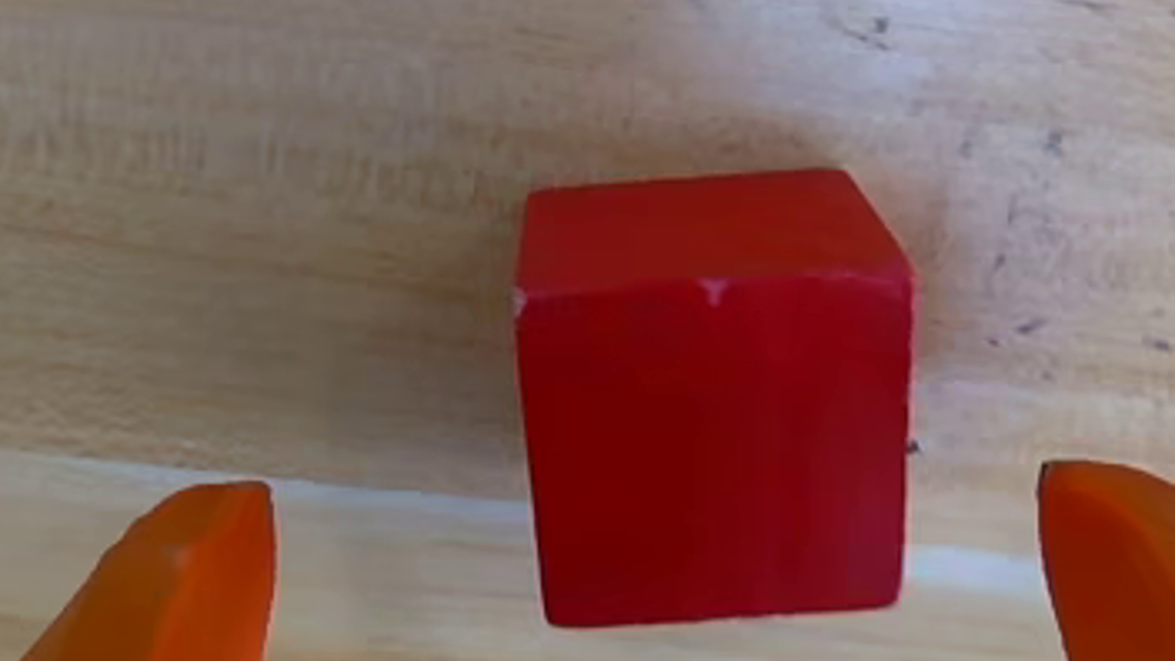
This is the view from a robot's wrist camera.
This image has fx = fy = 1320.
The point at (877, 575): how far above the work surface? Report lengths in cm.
4.1 centimeters
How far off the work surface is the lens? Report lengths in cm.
16.3 centimeters
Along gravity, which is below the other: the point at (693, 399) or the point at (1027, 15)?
the point at (1027, 15)
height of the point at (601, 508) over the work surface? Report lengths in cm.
4.1 centimeters
